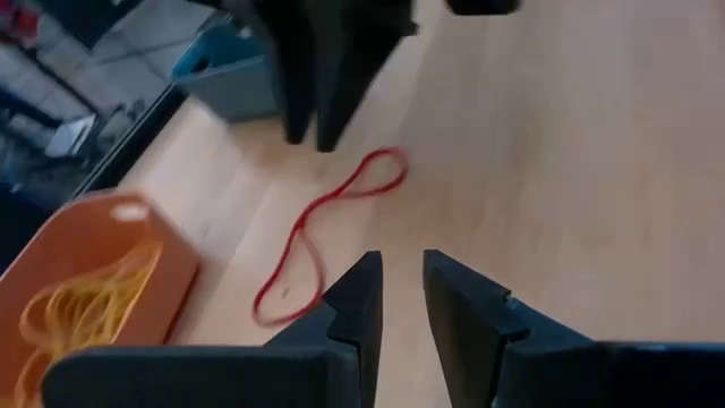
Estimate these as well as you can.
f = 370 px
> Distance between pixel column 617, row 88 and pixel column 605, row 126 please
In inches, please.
about 1.2 in
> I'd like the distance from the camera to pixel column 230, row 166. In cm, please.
about 31.9 cm
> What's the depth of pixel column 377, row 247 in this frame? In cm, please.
about 21.1 cm
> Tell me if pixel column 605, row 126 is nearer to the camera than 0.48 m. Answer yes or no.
yes
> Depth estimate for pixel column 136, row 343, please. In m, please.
about 0.204 m
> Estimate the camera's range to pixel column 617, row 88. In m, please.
about 0.214 m
